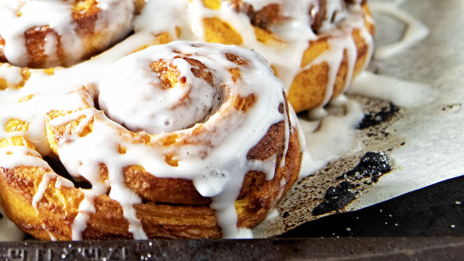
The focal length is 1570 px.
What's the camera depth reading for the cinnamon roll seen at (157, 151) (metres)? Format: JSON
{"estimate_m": 0.491}
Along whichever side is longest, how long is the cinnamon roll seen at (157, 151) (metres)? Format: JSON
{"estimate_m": 0.095}
